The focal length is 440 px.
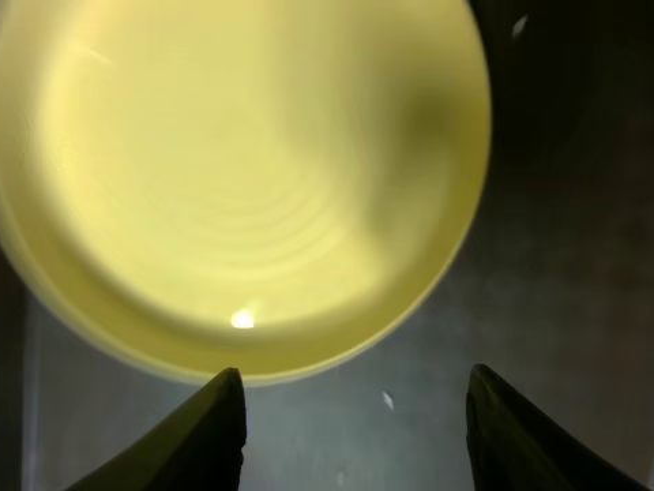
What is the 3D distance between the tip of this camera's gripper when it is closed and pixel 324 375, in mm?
98

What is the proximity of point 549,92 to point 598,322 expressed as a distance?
9.5cm

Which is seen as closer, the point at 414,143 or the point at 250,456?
the point at 414,143

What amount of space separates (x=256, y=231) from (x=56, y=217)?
83 millimetres

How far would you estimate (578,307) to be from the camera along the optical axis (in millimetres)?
175

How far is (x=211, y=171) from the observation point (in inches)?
7.31

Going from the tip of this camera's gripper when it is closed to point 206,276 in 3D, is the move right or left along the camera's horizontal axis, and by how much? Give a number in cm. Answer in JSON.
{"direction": "left", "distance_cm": 5.5}

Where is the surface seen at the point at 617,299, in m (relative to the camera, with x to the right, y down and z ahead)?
(0.118, 0.022, 0.172)

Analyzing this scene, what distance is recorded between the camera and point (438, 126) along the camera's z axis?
6.61 inches

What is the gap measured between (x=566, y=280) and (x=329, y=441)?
12.1 centimetres

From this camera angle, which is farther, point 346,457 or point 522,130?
point 346,457

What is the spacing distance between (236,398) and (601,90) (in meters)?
0.17

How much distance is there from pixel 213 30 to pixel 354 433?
0.583 feet

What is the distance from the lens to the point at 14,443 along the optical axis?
0.21 meters

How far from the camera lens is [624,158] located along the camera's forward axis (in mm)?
167

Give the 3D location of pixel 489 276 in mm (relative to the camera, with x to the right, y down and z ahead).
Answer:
(67, 13, 177)

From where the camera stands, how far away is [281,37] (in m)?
0.18

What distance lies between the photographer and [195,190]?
0.19 metres

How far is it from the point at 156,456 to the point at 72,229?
154 mm

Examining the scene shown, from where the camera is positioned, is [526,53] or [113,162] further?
[113,162]

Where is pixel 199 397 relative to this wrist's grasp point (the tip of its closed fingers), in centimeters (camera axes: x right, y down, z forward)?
(-2.8, -0.6, -1.2)

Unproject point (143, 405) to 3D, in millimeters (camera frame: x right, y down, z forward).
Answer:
(-82, 72, 202)

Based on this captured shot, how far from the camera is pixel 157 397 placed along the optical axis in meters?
0.20

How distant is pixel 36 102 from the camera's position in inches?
7.10

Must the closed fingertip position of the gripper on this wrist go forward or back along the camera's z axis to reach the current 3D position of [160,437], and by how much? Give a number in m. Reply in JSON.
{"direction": "back", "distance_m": 0.025}
